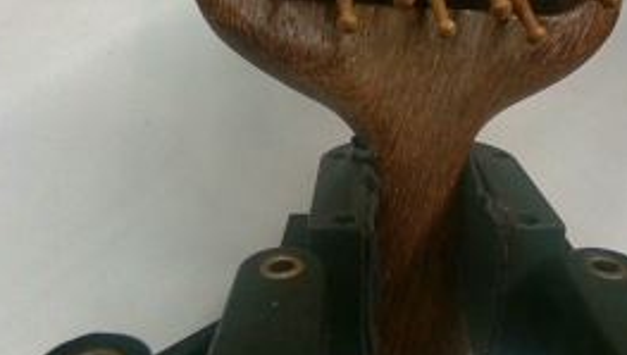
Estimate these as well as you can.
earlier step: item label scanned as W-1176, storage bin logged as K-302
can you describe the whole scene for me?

a wooden brush with rounded wooden bristles is held by its handle between the dark jaws of a gripper. the bristle end is at the top of the picture and partly cut off. behind it is a plain, pale grey-white surface.

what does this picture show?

it shows a dark gripper holding a wooden hairbrush by the handle against a pale background.

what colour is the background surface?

it's a pale greyish white.

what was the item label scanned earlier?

the item label was W-1176.

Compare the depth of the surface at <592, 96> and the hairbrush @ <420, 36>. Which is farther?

The surface at <592, 96> is the more distant one.

